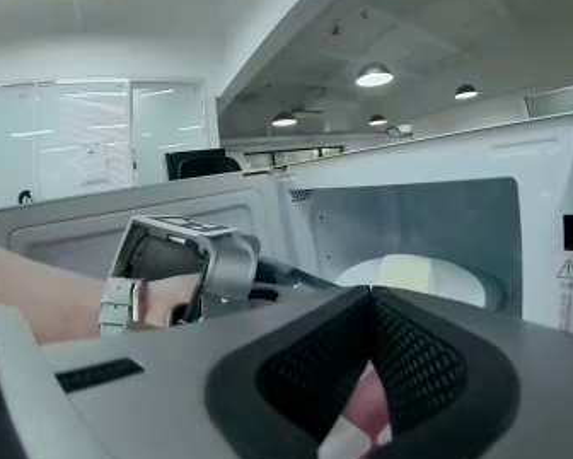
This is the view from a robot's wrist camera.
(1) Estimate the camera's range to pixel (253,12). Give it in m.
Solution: approximately 1.971 meters
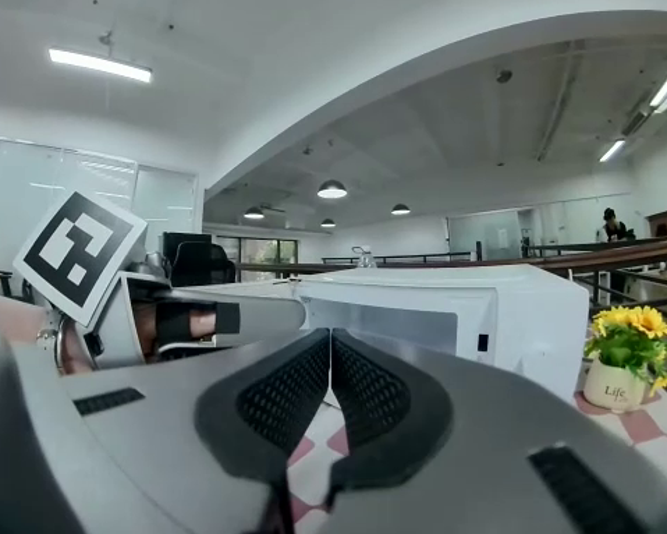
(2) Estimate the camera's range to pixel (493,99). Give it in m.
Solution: approximately 2.214 meters
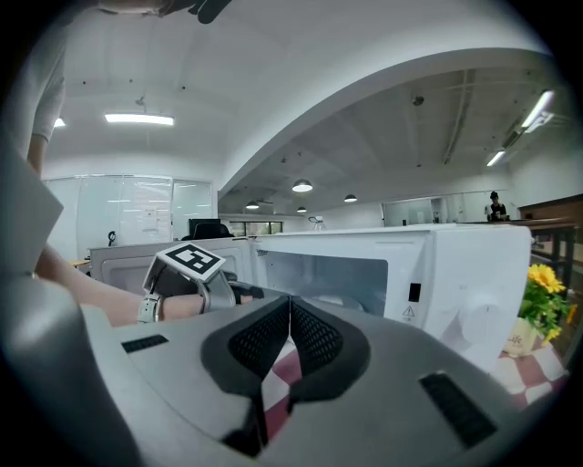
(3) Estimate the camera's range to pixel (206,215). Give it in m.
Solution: approximately 2.869 meters
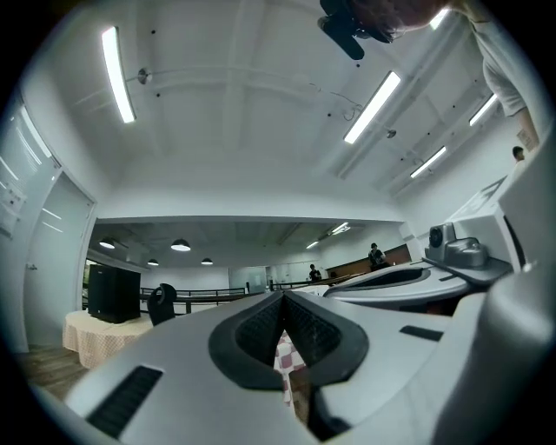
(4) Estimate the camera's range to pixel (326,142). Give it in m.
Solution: approximately 2.534 meters
